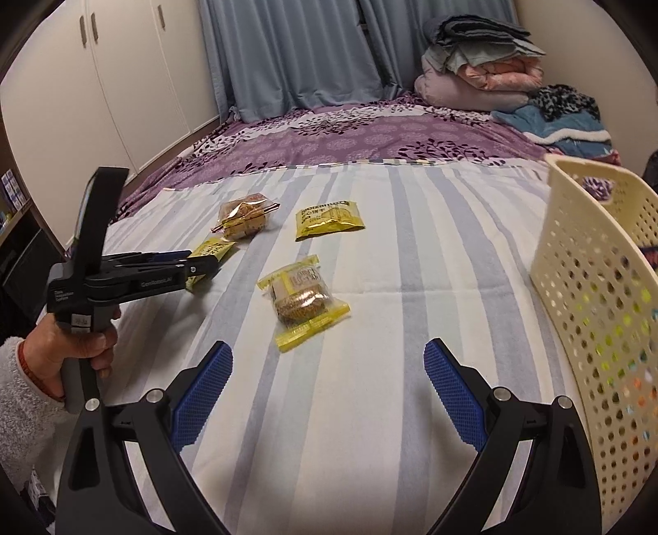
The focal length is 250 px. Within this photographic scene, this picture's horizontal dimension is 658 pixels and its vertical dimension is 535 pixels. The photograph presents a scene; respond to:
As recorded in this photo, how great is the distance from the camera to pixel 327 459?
0.116 meters

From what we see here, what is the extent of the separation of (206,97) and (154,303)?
4.636 ft

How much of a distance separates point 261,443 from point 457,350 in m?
0.140

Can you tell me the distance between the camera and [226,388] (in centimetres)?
16.0

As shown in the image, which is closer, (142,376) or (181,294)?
(142,376)

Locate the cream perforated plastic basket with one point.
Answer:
(592,312)

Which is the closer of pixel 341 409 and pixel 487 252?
pixel 341 409

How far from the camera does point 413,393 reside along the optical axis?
0.136 m

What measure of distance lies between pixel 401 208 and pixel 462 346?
18.6 centimetres

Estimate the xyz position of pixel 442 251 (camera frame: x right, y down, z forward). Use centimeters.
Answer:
(10.5, -1.8, 21.5)

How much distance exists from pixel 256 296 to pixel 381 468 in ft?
0.559

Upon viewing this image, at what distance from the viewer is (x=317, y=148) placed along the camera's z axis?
2.356 feet

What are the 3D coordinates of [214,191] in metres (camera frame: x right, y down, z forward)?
(-0.300, -0.210, 0.595)

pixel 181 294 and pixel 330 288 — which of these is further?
pixel 181 294

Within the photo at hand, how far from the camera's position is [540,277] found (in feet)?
0.498

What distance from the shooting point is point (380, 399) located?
0.451 ft

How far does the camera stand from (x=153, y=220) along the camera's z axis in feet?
1.456

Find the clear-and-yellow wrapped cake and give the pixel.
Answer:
(302, 298)

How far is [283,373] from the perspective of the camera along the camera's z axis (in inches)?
6.42
